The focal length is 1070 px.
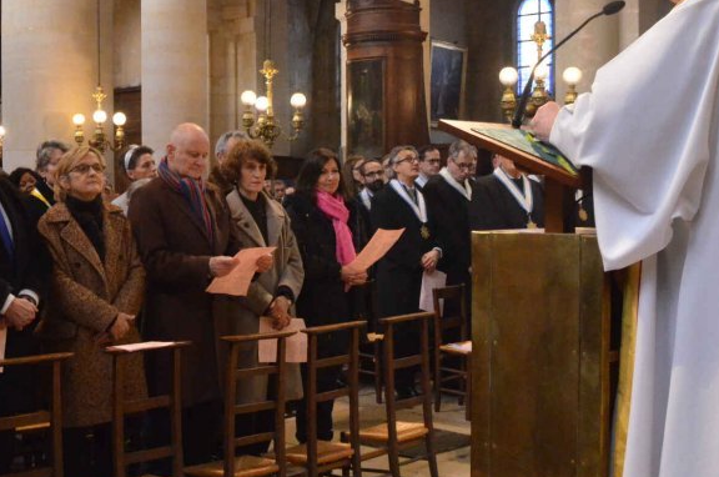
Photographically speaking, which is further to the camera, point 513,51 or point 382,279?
point 513,51

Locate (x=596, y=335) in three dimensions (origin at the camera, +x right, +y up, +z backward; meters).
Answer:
(0.48, -0.20, -2.18)

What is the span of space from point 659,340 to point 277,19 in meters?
18.2

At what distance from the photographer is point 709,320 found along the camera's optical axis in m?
1.99

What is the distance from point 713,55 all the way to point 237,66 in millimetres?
17709

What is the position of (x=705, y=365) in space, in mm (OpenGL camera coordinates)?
(634, -233, -1979)

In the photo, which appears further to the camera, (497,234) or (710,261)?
(497,234)

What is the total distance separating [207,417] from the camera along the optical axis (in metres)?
4.71

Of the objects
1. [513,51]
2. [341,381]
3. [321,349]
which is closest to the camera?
[321,349]

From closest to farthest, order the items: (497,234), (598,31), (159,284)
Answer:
(497,234) → (159,284) → (598,31)

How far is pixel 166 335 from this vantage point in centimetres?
456

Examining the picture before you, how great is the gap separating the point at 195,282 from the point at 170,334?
0.90ft

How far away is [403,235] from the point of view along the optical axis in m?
7.15

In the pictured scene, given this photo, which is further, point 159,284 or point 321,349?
point 321,349

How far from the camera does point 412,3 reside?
10120mm

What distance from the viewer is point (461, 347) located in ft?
16.6

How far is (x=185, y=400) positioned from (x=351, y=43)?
6.27m

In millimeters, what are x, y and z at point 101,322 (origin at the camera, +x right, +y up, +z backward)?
(-995, -325, -4098)

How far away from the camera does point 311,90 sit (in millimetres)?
20996

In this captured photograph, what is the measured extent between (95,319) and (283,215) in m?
1.24

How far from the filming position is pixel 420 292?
23.8 feet

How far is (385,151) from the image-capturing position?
1023 cm

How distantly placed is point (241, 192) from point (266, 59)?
47.6 ft
